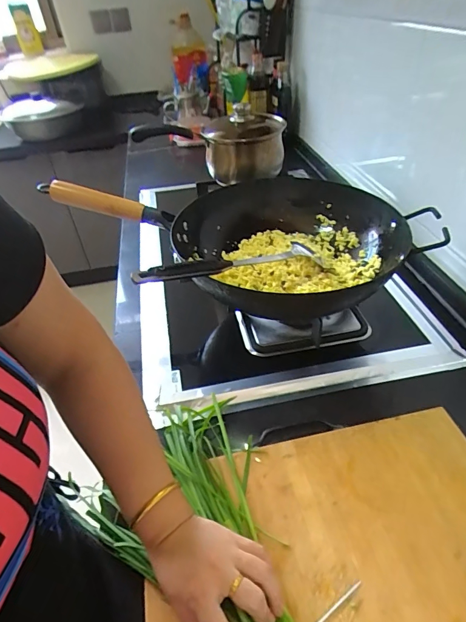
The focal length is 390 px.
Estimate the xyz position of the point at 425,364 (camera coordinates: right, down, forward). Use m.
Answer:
(0.284, 0.078, 0.570)

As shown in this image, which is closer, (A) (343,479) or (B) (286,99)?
(A) (343,479)

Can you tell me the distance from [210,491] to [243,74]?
1156 millimetres

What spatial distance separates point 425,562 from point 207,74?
1588 millimetres

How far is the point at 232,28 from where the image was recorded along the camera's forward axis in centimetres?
115.2

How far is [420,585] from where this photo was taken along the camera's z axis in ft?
1.160

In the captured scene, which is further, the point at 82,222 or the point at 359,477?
the point at 82,222

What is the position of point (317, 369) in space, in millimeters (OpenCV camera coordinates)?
(124, 85, 571)

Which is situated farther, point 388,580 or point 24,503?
point 388,580

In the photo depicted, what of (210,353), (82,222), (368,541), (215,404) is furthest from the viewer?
(82,222)

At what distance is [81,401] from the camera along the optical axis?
33.1 cm

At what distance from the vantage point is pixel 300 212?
68.8 centimetres

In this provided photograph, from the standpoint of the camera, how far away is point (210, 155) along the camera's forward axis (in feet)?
2.837

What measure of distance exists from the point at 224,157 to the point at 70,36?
1.454 metres

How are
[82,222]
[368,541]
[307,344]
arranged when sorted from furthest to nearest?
[82,222]
[307,344]
[368,541]

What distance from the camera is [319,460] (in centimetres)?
45.0

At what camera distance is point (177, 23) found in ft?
5.517

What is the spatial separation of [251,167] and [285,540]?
2.417 ft

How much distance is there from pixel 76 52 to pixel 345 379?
6.318 ft

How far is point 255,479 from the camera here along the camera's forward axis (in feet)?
1.437

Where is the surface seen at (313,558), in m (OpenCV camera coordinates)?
(0.078, 0.241, 0.378)

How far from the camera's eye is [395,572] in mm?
362

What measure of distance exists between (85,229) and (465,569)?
0.933m
